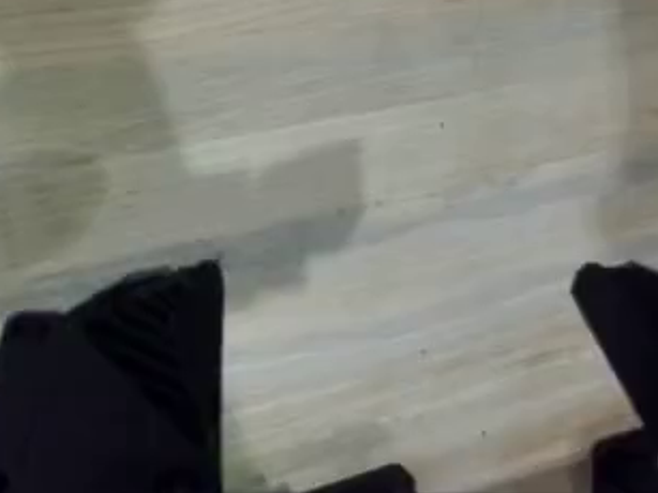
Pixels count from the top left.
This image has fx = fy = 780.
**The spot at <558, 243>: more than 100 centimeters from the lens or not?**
no

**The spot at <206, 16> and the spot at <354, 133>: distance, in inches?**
3.7

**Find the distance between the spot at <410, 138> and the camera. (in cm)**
40.0

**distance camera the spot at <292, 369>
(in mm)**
404

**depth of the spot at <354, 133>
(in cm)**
38.6

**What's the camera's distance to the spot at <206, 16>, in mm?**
340

